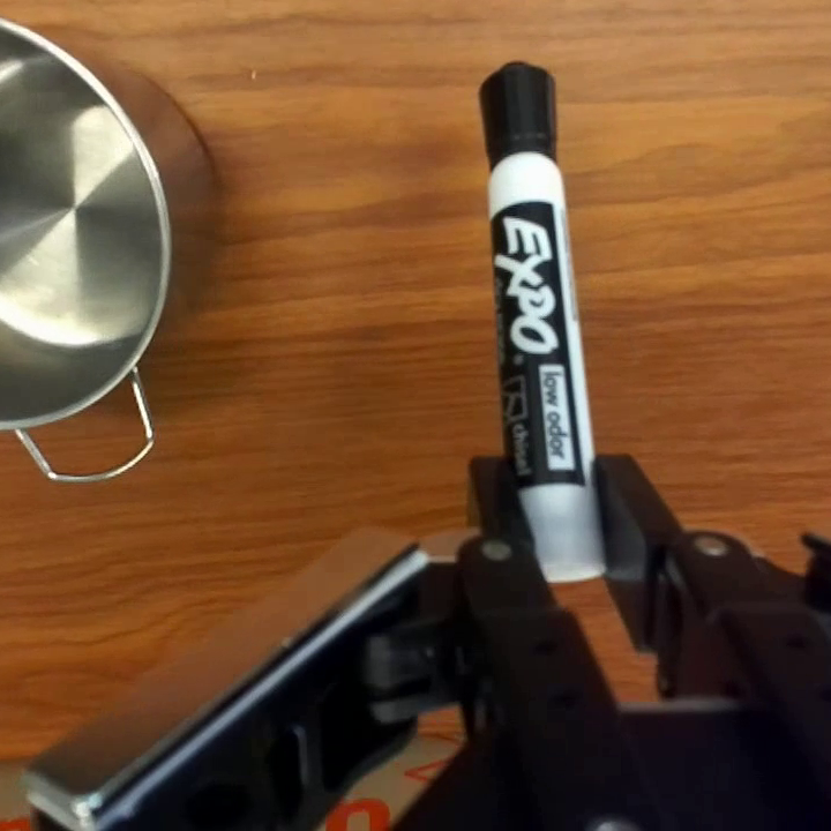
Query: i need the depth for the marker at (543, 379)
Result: 0.164 metres
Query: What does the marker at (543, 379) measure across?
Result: 0.016 metres
